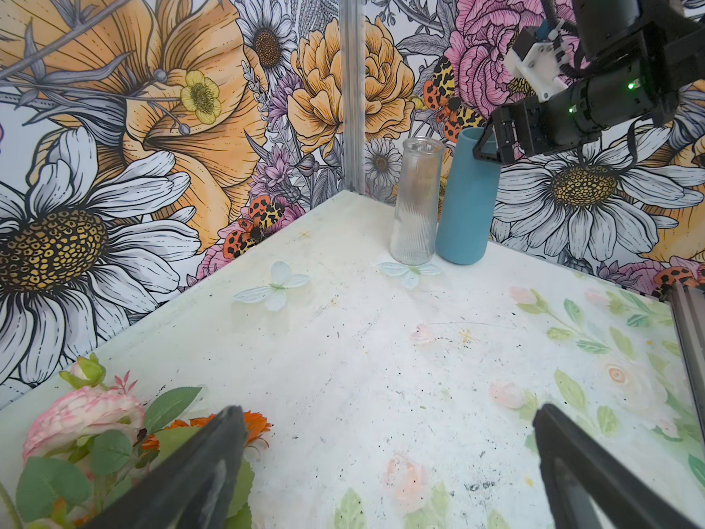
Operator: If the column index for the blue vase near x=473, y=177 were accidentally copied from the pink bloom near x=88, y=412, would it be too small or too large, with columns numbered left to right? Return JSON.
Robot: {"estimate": "too small"}
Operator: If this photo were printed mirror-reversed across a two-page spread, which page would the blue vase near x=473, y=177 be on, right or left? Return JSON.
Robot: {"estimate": "left"}
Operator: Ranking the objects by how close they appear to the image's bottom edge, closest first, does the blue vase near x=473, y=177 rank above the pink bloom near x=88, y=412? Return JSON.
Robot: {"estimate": "no"}
